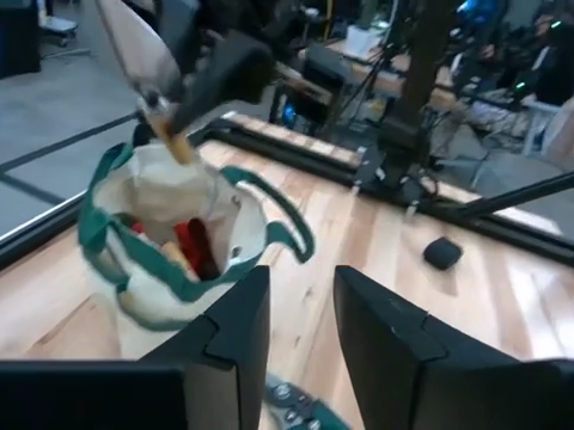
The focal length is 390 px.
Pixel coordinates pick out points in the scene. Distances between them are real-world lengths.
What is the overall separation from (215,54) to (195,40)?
0.085ft

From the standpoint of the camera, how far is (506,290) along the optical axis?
0.656m

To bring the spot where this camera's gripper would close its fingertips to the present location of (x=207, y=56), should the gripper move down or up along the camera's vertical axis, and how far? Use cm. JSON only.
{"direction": "up", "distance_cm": 13.1}

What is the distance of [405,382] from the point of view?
64 millimetres

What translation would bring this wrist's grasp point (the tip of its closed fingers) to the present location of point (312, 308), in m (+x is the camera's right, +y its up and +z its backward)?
(0.028, -0.104, -0.406)

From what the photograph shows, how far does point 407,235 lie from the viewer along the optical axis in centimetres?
73.9

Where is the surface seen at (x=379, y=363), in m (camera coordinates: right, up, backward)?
(0.018, -0.029, -0.074)

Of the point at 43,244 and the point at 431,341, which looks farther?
the point at 43,244

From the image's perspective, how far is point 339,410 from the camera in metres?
0.395

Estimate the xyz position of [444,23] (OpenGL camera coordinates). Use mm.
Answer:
(267, 327, -672)

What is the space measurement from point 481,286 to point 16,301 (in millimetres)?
661

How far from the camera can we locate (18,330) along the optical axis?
1.198 feet

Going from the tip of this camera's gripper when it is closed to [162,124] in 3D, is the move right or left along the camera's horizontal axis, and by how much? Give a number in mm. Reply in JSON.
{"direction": "left", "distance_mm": 87}

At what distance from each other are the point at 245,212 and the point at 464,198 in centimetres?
68.3

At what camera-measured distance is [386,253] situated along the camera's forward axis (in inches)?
26.27

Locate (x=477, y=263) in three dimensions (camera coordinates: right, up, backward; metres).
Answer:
(0.344, -0.088, -0.712)

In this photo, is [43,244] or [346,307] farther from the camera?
[43,244]

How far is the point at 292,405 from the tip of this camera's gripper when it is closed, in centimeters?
29.9

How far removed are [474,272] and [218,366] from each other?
2.337 ft

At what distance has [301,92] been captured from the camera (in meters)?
0.291

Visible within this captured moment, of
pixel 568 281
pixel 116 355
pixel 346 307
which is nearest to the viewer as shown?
pixel 346 307

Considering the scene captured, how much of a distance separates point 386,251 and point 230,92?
0.484m

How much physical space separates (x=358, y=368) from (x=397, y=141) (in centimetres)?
76.9

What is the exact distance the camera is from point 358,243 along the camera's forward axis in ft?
2.217

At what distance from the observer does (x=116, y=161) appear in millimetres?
386

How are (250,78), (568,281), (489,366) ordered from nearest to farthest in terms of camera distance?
(489,366) < (250,78) < (568,281)
